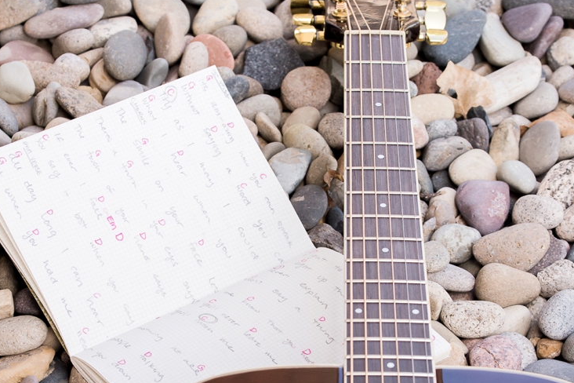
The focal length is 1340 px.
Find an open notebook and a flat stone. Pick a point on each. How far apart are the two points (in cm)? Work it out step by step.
Open notebook: at (161, 246), depth: about 101.7 cm
Flat stone: at (514, 246), depth: about 105.1 cm
Difference in the image plane: about 27.5 cm
Depth difference = 105.1 - 101.7 = 3.4 cm
Distance = sqrt(difference in the image plane^2 + depth difference^2) = sqrt(27.5^2 + 3.4^2) = 27.7 cm
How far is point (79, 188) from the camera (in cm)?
101.9
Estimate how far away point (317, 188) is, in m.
1.086
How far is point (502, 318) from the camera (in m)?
1.004
